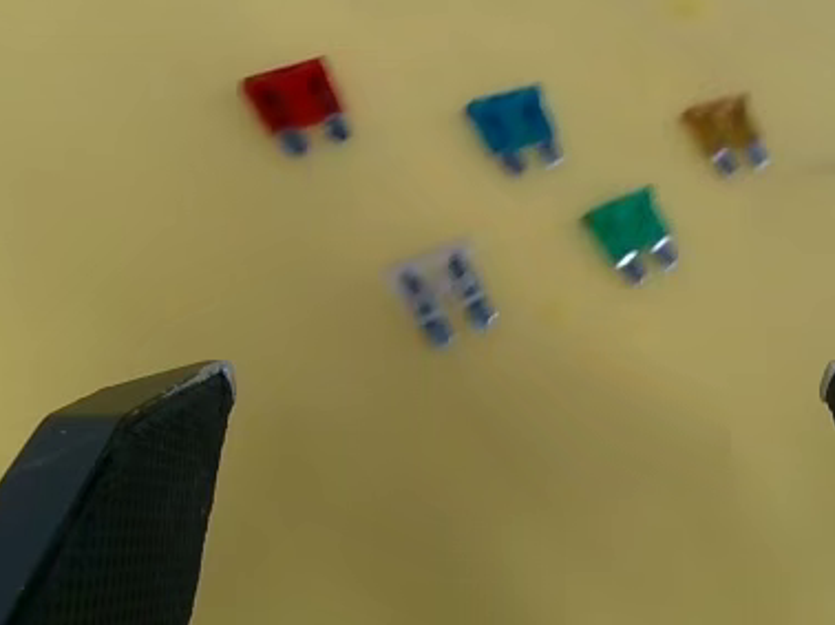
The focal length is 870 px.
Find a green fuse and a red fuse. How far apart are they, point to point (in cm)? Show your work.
Green fuse: pixel (628, 226), depth ≈ 19.1 cm
Red fuse: pixel (294, 98), depth ≈ 18.0 cm
Offset across the image ≈ 7.6 cm
Depth offset = 19.1 − 18.0 = 1.1 cm
Total distance = √(offset across the image² + depth offset²) = √(7.6² + 1.1²) = 7.7 cm
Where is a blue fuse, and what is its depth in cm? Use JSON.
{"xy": [509, 120], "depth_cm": 19.5}
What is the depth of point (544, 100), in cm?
20.1
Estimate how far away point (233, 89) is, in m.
0.181
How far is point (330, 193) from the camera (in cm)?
17.6
